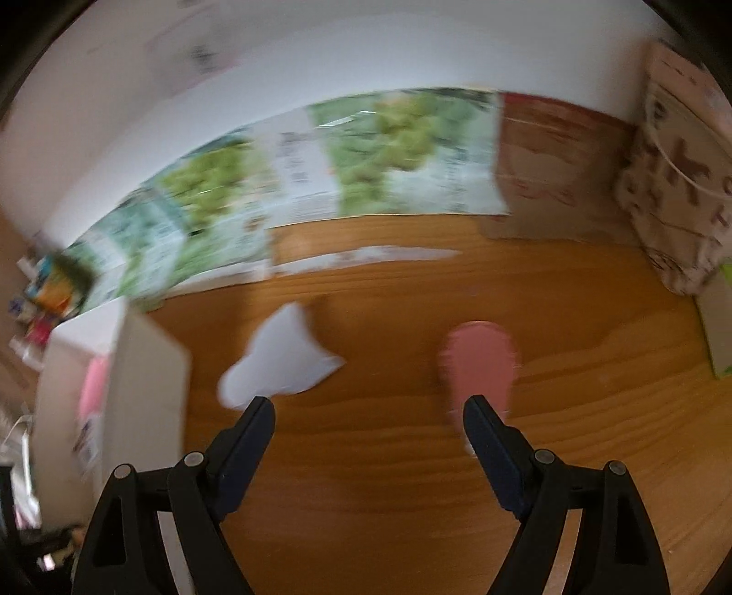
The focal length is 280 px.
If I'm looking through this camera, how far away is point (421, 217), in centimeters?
23.4
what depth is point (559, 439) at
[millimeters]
137
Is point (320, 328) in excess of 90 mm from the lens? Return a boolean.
True
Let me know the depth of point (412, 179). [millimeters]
250
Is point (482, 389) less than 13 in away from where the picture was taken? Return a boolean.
True
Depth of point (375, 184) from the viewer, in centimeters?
25.5
